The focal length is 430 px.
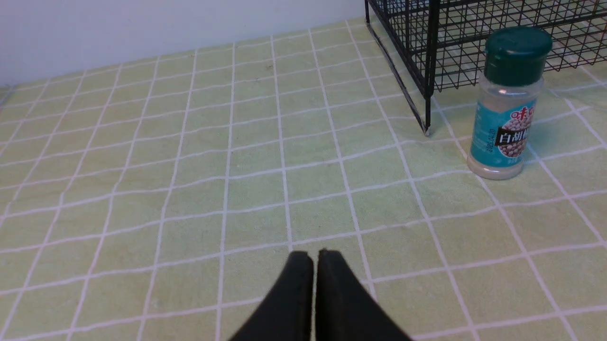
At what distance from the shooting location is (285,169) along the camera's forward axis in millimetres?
357

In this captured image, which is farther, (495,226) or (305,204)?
(305,204)

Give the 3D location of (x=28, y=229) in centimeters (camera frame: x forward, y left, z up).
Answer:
(34.0, 21.9, -4.3)

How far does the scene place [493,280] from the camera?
0.854ft

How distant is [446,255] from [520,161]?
0.101 m

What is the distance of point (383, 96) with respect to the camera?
41.9 cm

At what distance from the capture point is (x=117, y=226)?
331 millimetres

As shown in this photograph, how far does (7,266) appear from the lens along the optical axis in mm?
314

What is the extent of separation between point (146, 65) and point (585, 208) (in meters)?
0.482

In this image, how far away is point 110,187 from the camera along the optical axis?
36.7 cm

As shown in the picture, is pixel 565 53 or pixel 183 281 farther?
pixel 565 53

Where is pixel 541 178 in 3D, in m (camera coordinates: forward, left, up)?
(0.316, -0.173, -0.002)

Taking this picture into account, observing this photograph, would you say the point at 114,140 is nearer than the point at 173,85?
Yes

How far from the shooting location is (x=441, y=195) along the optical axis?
31.5 centimetres

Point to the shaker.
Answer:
(507,103)

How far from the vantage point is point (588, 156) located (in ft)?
1.074

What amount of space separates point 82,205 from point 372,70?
1.009 ft
